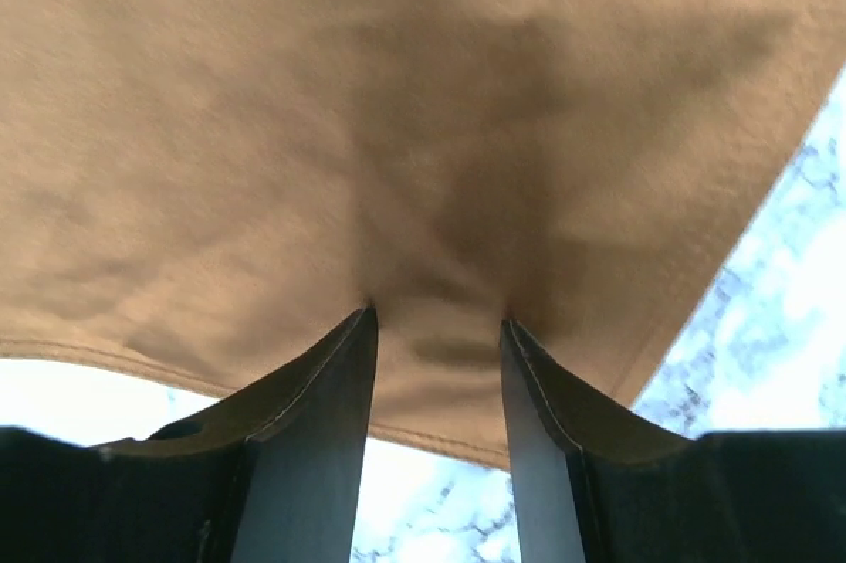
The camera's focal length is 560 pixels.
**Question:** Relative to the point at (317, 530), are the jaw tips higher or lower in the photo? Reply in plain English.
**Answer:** The jaw tips are higher in the photo.

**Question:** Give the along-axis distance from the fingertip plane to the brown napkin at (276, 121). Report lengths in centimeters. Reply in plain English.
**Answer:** The axial distance from the jaws to the brown napkin is 2.4 centimetres.

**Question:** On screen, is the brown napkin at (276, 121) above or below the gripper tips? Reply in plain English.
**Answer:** In the image, the brown napkin at (276, 121) is above the gripper tips.

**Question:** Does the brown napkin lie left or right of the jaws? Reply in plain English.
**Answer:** Aligning the TCP with the brown napkin requires a shift to the left.

